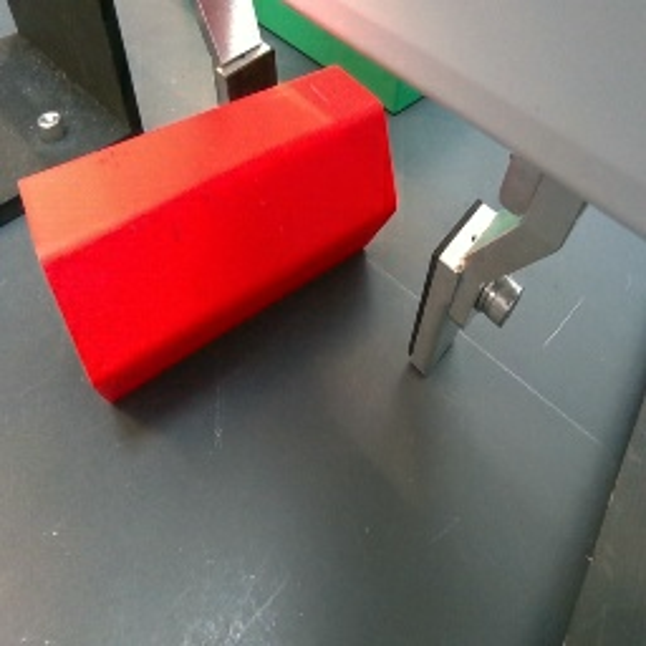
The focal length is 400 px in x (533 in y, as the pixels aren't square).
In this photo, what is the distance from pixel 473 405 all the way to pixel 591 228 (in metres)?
0.099

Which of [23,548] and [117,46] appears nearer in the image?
[23,548]

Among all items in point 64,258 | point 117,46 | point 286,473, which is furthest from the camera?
point 117,46

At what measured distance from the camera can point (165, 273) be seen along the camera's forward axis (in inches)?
3.90

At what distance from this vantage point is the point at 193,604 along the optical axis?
0.093m

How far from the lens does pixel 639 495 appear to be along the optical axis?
0.097m

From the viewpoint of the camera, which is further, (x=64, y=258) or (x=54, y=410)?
(x=54, y=410)

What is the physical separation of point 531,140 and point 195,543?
0.099 metres

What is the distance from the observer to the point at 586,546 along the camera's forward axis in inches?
4.05

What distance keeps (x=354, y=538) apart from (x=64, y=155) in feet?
0.554

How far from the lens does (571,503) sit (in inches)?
4.27

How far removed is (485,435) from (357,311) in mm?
52

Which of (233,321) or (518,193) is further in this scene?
(233,321)

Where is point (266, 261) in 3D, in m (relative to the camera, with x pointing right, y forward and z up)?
(-0.014, 0.113, 0.013)

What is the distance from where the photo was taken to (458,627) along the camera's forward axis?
9.2cm

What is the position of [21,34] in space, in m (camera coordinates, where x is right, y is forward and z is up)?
(-0.169, 0.225, 0.125)

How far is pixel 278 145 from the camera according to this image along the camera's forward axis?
11.0 cm

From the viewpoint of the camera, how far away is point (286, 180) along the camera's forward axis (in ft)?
0.365

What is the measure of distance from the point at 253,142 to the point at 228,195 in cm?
1.5

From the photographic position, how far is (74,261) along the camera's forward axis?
0.089 meters

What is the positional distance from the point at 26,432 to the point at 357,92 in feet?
0.415

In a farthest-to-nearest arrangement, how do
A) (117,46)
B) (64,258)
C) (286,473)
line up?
(117,46), (286,473), (64,258)

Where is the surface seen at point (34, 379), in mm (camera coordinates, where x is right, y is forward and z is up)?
(-88, 122, -13)
